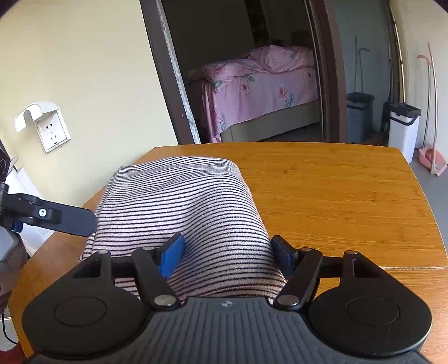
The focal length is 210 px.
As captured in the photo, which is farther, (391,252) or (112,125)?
(112,125)

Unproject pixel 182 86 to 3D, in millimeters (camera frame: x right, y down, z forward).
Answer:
(-208, -468, 856)

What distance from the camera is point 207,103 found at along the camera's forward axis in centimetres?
124.7

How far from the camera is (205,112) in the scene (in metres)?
1.28

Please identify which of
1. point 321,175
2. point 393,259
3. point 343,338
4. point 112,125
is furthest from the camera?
point 112,125

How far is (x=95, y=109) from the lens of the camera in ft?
1.50

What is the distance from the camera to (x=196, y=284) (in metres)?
0.11

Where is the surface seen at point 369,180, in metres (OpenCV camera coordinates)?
(0.197, -0.013, 0.240)

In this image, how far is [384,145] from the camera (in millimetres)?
1171

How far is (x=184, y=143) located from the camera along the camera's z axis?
69.2 centimetres

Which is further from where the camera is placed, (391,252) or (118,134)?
(118,134)

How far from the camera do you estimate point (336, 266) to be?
0.268ft

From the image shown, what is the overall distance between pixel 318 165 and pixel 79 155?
603 millimetres

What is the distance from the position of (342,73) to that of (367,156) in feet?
2.58

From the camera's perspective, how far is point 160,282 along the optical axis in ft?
0.21

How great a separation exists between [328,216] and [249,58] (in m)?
1.46

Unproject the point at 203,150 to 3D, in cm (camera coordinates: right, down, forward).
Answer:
(-5.1, -8.2, 43.5)

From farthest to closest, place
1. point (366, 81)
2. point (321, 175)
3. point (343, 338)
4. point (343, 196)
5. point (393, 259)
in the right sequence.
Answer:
point (366, 81) > point (321, 175) > point (343, 196) > point (393, 259) > point (343, 338)

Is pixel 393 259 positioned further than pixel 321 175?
No

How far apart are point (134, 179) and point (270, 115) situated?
141.3 centimetres

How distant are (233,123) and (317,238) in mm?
1257

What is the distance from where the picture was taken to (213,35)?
257.6 centimetres

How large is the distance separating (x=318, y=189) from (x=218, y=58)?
10.621 ft
